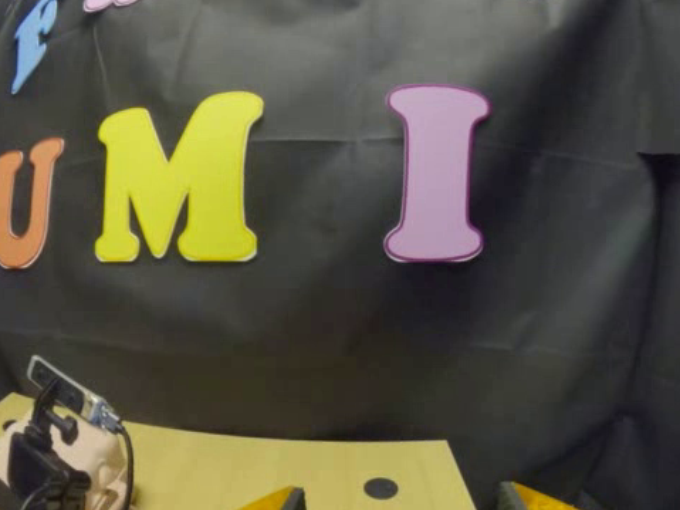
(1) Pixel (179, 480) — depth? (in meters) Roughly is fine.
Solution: 0.62 meters
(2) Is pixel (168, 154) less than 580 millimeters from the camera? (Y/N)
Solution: N
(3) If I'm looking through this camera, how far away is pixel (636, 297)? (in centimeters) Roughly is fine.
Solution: 80 centimeters
